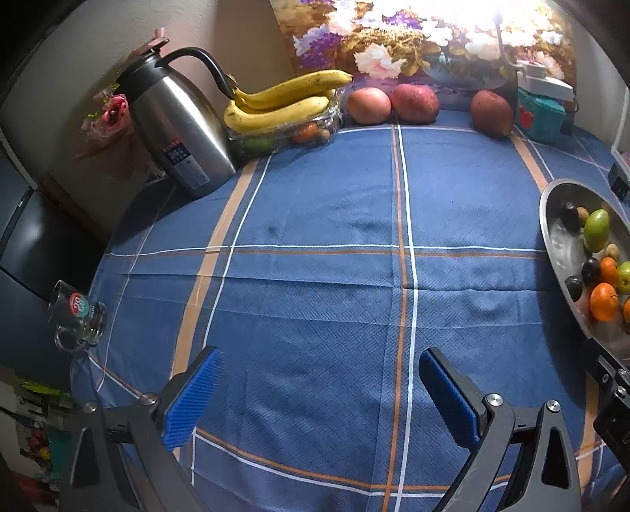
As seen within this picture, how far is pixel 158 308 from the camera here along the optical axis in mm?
272

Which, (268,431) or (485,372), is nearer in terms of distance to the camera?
(485,372)

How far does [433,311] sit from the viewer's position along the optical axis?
0.18 meters

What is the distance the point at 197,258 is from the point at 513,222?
38.8 centimetres

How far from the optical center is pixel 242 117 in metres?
0.31

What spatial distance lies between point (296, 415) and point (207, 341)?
12.2cm

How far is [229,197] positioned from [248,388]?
0.27 meters

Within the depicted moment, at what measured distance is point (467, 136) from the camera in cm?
26.9

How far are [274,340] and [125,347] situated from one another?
253 millimetres

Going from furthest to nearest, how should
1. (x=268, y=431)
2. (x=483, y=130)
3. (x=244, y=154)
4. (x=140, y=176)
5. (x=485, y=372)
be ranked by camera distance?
(x=140, y=176), (x=244, y=154), (x=483, y=130), (x=268, y=431), (x=485, y=372)

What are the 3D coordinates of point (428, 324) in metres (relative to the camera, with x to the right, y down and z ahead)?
(0.090, 0.039, 0.182)

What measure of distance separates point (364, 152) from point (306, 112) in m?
0.11

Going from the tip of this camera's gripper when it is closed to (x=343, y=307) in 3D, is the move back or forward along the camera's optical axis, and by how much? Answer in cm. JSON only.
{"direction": "forward", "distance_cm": 7.9}

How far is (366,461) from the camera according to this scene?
0.14m

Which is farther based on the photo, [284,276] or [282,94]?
[282,94]

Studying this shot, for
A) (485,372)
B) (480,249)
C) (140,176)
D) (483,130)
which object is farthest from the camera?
(140,176)

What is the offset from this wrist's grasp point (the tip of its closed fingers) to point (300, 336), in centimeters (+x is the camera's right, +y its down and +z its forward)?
(-1.6, 1.7, 7.7)

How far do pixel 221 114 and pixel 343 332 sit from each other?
0.40 metres

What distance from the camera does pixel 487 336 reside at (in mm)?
161

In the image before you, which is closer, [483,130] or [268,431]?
[268,431]

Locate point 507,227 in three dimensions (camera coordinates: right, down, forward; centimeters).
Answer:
(20.1, -5.3, 19.6)

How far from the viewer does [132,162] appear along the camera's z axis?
362 millimetres

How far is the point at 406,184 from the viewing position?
0.26 m

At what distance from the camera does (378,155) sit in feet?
0.95

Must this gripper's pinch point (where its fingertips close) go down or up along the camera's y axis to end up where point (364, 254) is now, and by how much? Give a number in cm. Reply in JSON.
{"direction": "up", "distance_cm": 5.6}

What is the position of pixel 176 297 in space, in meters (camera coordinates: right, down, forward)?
(-0.181, 0.026, 0.270)

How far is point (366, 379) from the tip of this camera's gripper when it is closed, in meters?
0.07
